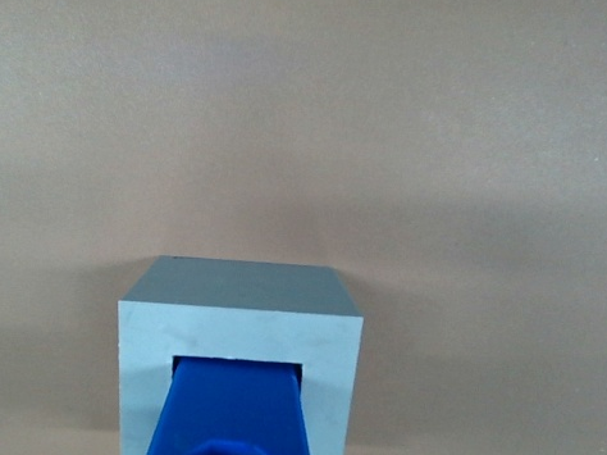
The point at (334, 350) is 79 millimeters above the table.
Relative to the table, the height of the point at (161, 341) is 80 millimeters.
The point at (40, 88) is 0 millimeters above the table.
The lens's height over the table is 250 millimeters.
